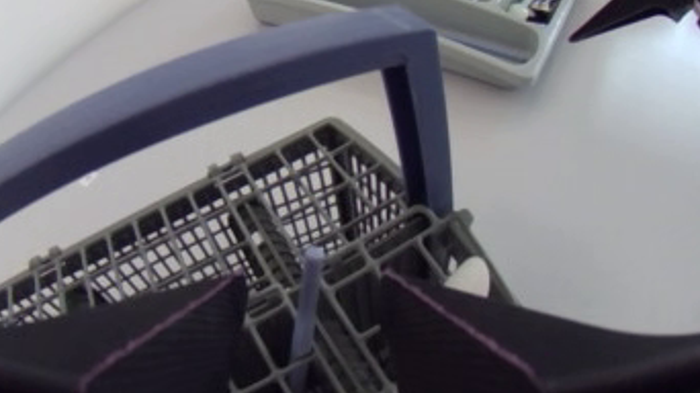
What's the straight distance from pixel [547, 132] over to pixel [11, 189] in centimeters? Digits only. 37.7
What's the straight distance from pixel [199, 205] over to pixel [74, 228] in centimeters? Digits only. 23.2
What's the straight distance from pixel [600, 175] over to pixel [606, 269] in centimeters? Digits only. 8.6
Let me know the depth of pixel [547, 132]. (Unit: centimeters) Digits only. 36.5
Estimate how far from the lens pixel [514, 275] is. (Unit: centimeters) Digits only. 28.7
Which object has the greater depth, pixel [600, 175] or pixel [606, 269]? pixel [600, 175]
Determine whether pixel [11, 189] is located at a distance greater than 4 centimeters from the camera. (Y/N) Y
